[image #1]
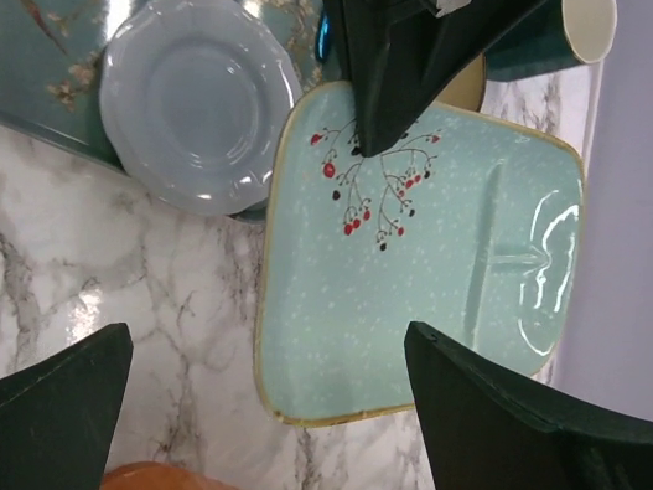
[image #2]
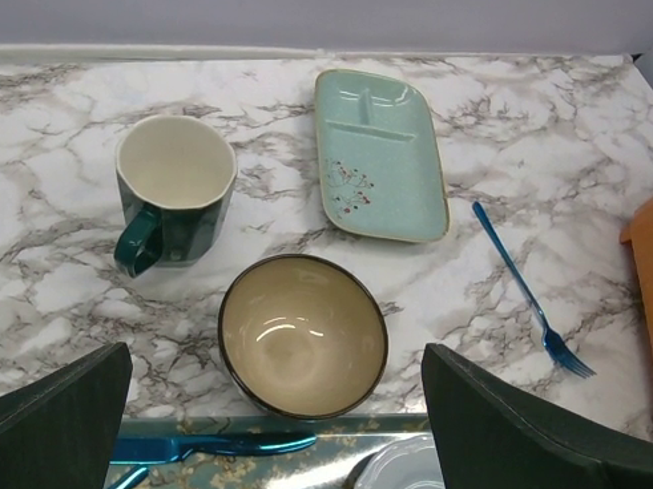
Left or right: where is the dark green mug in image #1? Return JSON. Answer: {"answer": "right"}
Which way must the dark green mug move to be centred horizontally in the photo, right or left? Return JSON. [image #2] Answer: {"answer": "right"}
